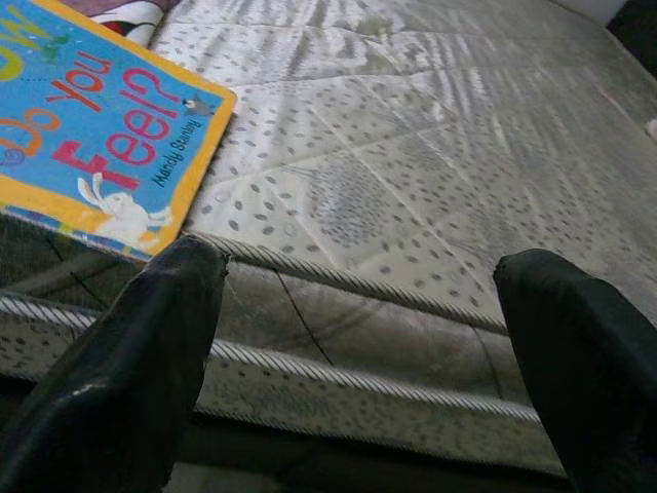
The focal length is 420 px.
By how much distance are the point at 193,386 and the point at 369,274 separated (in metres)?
0.217

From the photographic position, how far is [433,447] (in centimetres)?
40.8

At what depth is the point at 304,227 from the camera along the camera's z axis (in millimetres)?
294

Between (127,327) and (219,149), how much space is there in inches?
10.51

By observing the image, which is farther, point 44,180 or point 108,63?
point 108,63

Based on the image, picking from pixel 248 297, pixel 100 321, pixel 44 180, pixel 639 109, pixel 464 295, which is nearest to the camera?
pixel 100 321

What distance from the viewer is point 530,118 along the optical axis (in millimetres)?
606

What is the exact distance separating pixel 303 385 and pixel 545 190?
13.90 inches

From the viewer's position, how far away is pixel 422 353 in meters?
0.296

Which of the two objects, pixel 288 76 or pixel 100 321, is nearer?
pixel 100 321

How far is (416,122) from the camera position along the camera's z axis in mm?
456

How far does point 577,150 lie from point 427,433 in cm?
46.5

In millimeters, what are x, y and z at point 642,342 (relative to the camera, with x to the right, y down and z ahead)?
(46, 15, 61)

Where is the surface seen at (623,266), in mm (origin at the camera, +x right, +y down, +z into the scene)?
(308, 25, 437)

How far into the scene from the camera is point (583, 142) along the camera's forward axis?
2.091 feet

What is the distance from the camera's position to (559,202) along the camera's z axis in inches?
18.48

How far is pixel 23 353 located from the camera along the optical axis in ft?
1.002

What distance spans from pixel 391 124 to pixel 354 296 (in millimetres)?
225

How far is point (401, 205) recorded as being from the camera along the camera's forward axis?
1.155 ft

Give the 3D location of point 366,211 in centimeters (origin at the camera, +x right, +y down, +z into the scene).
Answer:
(3.0, -2.5, 32.9)

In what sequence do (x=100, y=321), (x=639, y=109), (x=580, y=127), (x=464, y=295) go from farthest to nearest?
(x=639, y=109)
(x=580, y=127)
(x=464, y=295)
(x=100, y=321)

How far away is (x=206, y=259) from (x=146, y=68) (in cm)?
27.3

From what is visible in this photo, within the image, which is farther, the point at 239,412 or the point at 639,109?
the point at 639,109
